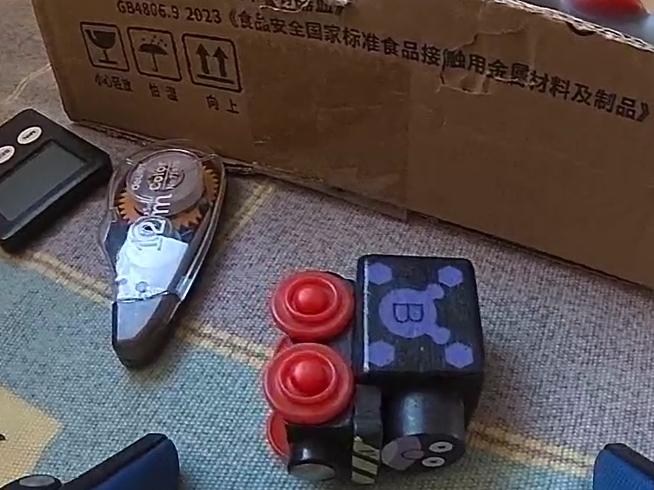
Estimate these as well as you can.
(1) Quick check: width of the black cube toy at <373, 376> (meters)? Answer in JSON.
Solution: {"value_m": 0.048}
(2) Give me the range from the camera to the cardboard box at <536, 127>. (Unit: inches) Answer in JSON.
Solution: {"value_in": 6.3}
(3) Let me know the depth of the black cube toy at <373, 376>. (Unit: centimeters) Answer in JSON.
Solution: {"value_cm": 13.7}
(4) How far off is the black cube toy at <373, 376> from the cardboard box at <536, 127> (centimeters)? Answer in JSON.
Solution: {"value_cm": 7.7}
